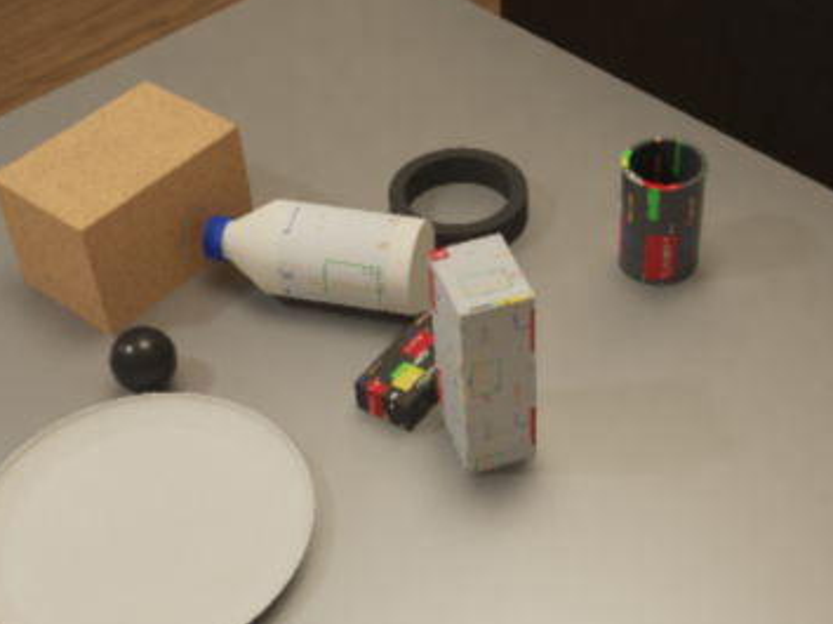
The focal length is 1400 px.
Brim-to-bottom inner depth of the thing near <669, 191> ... 75 mm
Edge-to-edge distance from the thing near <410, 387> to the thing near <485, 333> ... 4 mm
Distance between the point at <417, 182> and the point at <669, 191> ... 206 mm
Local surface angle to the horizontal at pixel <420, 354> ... 0°
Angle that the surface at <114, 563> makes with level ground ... 0°
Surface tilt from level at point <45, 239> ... 90°
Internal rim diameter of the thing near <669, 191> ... 47 mm
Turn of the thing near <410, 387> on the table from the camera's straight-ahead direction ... 39°
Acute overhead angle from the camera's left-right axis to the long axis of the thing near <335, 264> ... 16°
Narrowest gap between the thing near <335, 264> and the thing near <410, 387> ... 9 mm
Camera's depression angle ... 43°
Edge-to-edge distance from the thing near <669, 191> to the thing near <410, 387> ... 125 mm
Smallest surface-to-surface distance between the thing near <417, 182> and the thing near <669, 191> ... 69 mm
